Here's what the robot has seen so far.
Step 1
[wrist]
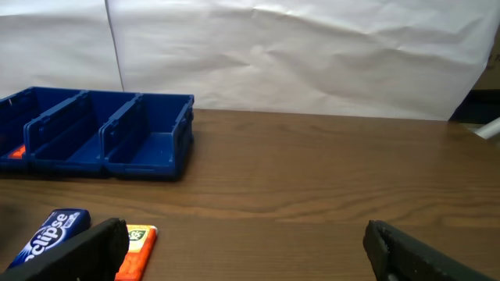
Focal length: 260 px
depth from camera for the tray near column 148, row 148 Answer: 44.5 centimeters.
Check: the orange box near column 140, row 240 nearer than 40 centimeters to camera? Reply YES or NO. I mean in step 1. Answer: YES.
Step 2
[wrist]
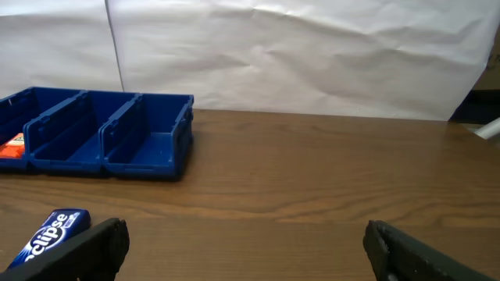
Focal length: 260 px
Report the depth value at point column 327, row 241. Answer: 29.8 centimeters.
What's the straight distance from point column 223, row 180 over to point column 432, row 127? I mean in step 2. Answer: 52.0 centimeters.
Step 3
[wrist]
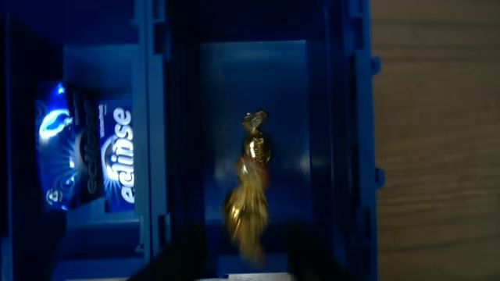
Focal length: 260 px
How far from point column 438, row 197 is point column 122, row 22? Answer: 26.0 centimeters.
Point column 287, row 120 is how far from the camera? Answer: 19.3 centimeters.
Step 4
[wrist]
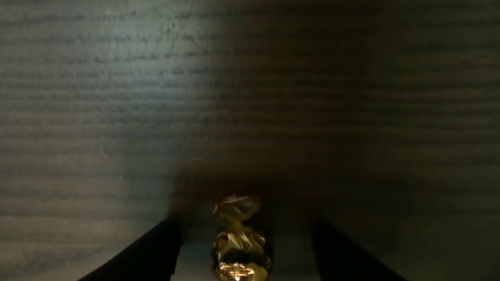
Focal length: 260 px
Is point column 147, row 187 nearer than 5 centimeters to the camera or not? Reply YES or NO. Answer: NO.
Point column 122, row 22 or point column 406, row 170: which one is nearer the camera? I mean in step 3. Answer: Point column 122, row 22.
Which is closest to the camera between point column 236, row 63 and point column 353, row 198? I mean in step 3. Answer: Point column 353, row 198.
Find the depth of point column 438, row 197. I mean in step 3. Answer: 19.9 centimeters.
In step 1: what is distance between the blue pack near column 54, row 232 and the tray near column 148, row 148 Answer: 20.6 centimeters.
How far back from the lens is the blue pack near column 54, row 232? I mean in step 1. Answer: 25.8 centimeters.
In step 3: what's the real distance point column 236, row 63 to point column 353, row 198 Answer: 12.7 centimeters.
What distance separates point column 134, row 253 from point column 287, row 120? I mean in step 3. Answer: 14.0 centimeters.
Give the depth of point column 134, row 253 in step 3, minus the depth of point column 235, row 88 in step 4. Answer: 8.8 centimeters.
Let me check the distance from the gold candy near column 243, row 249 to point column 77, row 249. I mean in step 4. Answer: 6.6 centimeters.
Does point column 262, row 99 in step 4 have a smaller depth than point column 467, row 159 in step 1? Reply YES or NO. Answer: YES.
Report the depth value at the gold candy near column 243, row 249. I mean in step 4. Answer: 8.7 centimeters.
